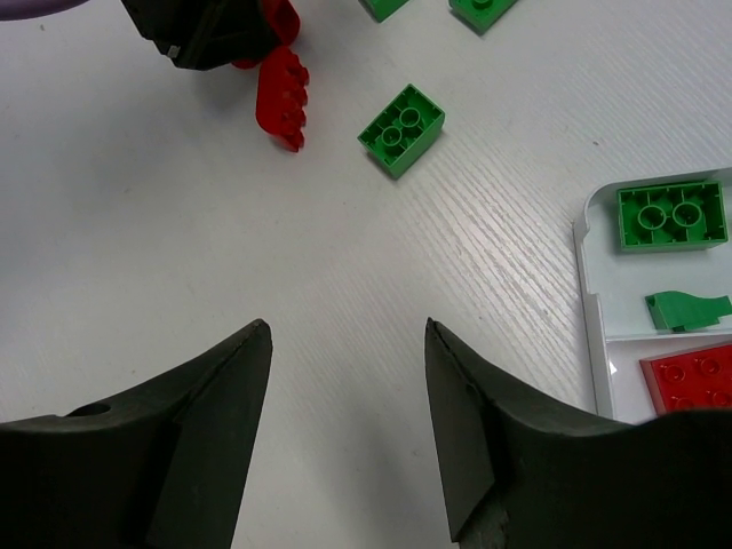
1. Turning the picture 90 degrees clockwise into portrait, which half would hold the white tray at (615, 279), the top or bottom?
Bottom.
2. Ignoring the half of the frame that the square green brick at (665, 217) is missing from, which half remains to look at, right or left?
Right.
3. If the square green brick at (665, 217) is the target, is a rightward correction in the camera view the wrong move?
No.
